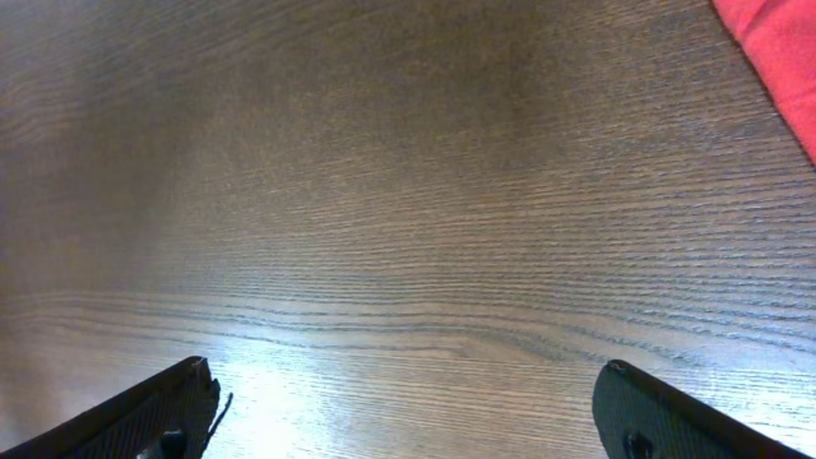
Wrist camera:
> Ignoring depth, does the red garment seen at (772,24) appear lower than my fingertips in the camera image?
no
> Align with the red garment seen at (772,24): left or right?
right
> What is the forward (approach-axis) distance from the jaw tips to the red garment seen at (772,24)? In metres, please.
approx. 0.078 metres
